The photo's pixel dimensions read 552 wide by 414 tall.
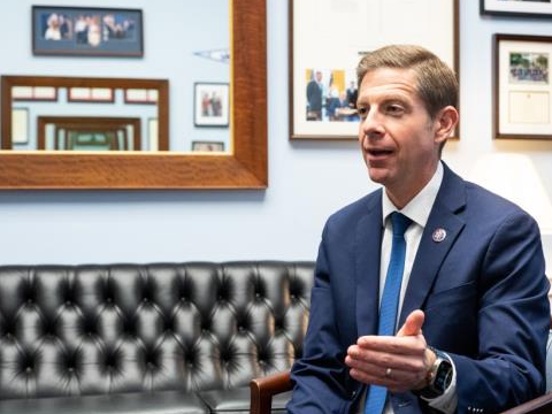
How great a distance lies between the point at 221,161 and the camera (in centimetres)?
353

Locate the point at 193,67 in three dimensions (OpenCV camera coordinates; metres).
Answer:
(-0.40, -0.68, 3.55)

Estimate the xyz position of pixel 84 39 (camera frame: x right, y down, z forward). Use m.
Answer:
(-0.90, -0.78, 3.42)

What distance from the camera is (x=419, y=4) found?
3.82 m

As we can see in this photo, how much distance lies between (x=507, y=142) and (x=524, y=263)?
2.29 metres

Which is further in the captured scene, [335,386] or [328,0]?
[328,0]

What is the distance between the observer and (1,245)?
3326 mm

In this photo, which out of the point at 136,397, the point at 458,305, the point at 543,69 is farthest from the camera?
the point at 543,69

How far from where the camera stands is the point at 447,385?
1634mm

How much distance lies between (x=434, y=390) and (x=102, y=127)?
7.47ft

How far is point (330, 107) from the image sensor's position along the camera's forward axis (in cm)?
370

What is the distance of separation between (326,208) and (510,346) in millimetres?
2044

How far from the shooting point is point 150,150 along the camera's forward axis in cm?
347

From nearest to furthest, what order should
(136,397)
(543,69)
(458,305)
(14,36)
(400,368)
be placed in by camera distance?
(400,368) → (458,305) → (136,397) → (14,36) → (543,69)

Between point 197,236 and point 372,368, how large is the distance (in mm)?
2090

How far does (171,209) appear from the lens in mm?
3519

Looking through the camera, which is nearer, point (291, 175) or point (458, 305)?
point (458, 305)

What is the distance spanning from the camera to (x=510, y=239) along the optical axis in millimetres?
1827

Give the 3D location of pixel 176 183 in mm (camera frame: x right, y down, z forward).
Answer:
(-470, -111, 3469)

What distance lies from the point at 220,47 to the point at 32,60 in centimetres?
88

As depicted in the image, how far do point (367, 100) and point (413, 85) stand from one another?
13 centimetres

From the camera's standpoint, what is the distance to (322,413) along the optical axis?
75.8 inches

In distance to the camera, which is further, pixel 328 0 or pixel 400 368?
pixel 328 0
